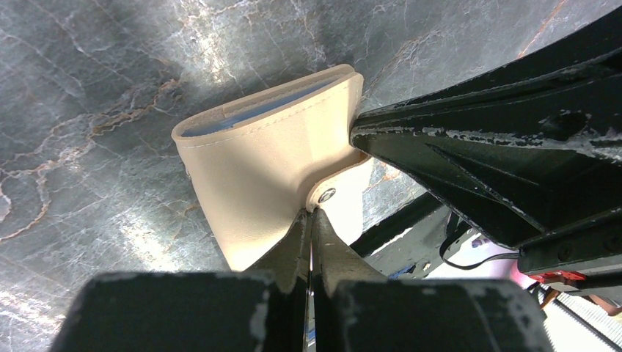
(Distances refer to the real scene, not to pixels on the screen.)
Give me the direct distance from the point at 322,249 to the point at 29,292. 10.8 cm
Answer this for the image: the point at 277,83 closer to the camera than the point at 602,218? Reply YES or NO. NO
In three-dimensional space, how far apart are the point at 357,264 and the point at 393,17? 10.6 cm
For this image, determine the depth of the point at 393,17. 13.4 cm
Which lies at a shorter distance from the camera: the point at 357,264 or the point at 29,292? The point at 357,264
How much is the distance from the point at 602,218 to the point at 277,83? 11.0 cm
